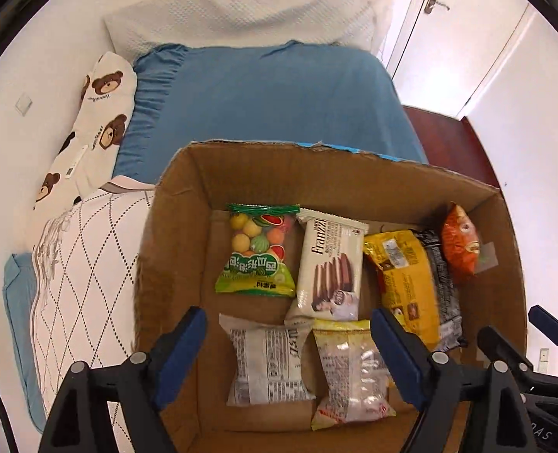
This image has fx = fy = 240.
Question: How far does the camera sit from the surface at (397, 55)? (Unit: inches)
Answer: about 43.1 in

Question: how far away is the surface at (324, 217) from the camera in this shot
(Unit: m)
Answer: about 0.239 m

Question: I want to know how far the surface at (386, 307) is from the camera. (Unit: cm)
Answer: about 20.6 cm

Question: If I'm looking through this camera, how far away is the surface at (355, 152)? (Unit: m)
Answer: about 0.166 m

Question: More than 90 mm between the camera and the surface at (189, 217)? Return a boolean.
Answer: true

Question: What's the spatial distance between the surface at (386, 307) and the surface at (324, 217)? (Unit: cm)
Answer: about 11.1 cm

